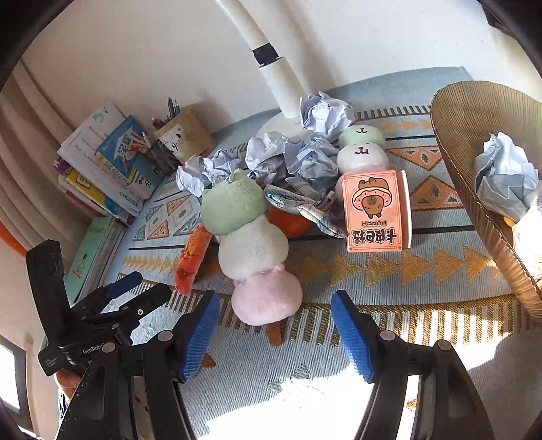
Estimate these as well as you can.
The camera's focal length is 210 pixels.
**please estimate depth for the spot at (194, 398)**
144 mm

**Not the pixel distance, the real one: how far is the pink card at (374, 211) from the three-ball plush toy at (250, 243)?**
86 mm

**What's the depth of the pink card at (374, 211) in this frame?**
128 mm

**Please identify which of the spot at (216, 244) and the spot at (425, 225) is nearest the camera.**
The spot at (425, 225)

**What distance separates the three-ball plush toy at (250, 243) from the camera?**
140 mm

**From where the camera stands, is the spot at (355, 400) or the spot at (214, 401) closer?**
The spot at (355, 400)

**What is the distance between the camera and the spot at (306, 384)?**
118 mm

